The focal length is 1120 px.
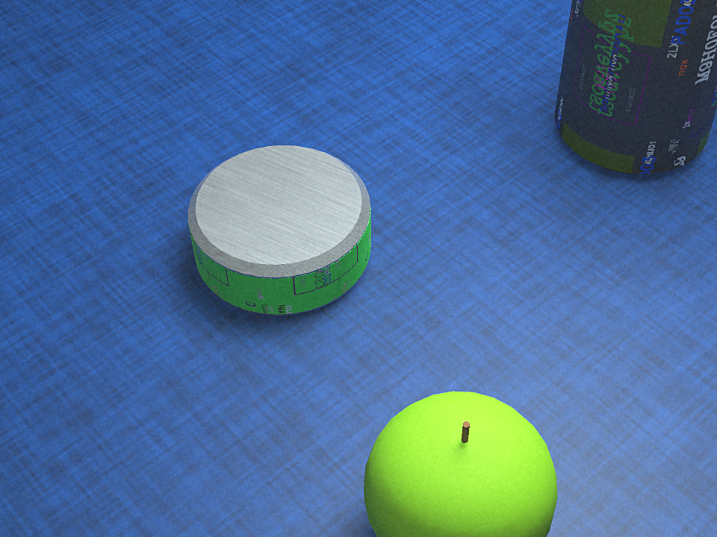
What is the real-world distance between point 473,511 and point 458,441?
0.99 inches

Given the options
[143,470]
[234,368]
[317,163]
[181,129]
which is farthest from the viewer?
[181,129]

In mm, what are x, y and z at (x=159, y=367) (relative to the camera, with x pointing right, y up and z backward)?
(-89, -44, -500)

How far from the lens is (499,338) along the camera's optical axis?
50.8 centimetres

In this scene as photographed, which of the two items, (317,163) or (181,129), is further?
(181,129)

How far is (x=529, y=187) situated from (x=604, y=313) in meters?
0.09

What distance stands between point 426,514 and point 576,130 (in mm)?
254

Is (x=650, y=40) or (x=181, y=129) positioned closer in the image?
(x=650, y=40)

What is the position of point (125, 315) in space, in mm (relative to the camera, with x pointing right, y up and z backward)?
(-108, -22, -520)

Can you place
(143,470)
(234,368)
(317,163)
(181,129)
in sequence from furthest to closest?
(181,129)
(317,163)
(234,368)
(143,470)

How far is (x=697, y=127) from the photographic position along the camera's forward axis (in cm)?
55.4

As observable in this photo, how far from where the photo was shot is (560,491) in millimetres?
456

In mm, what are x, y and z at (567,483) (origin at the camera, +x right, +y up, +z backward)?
(86, -88, -459)

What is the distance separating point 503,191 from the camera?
1.868 feet

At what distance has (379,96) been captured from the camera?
0.62m

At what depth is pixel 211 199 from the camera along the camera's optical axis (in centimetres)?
52.0

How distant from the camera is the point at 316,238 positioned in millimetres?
503

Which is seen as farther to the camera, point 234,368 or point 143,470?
point 234,368

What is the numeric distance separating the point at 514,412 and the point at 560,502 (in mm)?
61

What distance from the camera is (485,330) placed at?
51.1cm

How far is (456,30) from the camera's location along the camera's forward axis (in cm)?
65.7

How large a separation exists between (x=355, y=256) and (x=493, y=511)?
0.529 ft

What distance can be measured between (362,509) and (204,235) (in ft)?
0.47
